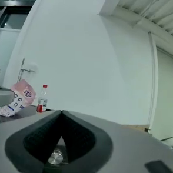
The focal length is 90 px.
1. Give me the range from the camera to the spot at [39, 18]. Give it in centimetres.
95.2 centimetres
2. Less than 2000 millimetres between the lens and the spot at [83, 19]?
yes
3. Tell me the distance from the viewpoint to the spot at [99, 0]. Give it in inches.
45.9 inches
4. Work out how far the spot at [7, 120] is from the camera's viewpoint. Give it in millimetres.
341 millimetres
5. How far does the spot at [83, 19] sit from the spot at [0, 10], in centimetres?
199.1 centimetres
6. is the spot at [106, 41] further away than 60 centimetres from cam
yes
